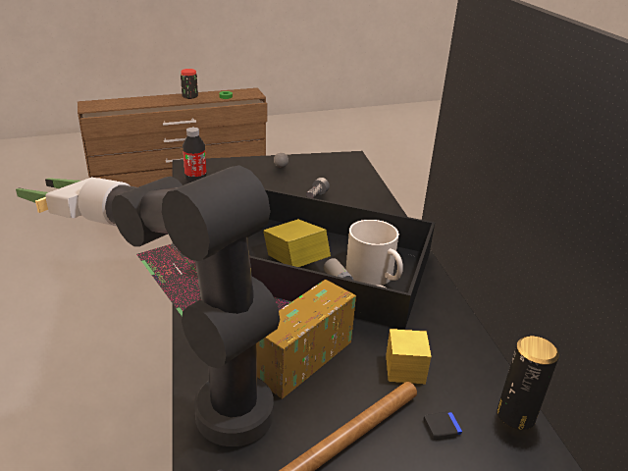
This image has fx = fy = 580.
### The can seen at <527, 382> is how far from the plug seen at <442, 425>?
0.131 m.

### Going by depth from the camera, is the can seen at <527, 382> the nearer one relative to pixel <291, 241>?
Yes.

### From where this photo was taken, how far away is the plug seen at <442, 425>?
0.822 m.

